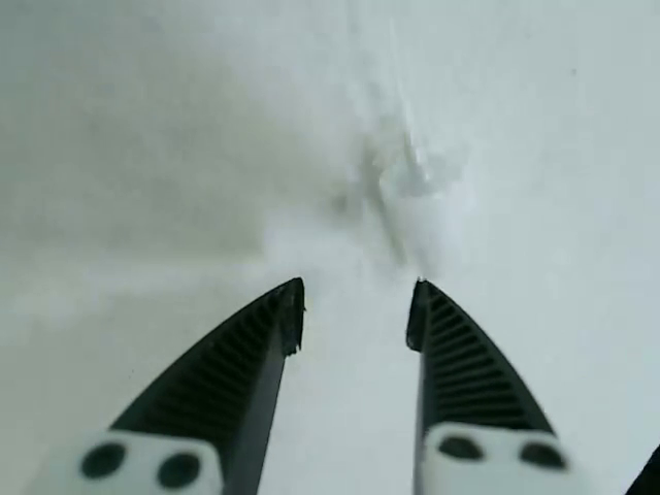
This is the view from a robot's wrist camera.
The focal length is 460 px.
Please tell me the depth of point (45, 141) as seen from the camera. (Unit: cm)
10.4 centimeters.
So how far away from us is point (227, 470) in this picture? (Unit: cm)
7.6 centimeters.
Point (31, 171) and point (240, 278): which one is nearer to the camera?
Point (31, 171).
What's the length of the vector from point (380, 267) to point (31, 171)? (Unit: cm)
10.0 centimeters.
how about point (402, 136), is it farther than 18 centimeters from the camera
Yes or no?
No.
